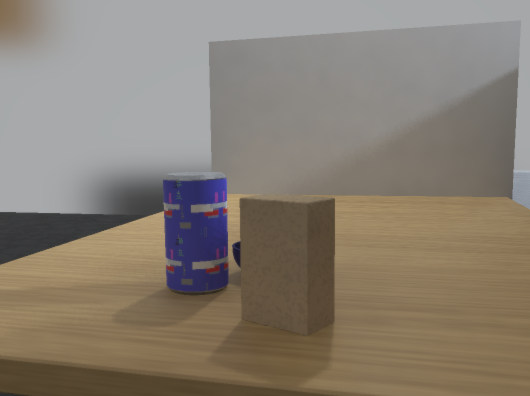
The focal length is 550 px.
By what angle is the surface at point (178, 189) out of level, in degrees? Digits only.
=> 90
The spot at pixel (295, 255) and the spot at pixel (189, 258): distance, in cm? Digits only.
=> 14.7
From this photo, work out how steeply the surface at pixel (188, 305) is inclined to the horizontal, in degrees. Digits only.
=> 0
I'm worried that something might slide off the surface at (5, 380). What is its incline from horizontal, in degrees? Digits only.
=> 90
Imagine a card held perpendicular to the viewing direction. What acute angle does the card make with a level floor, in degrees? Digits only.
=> 84
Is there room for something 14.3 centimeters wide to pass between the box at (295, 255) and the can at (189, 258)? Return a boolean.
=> False
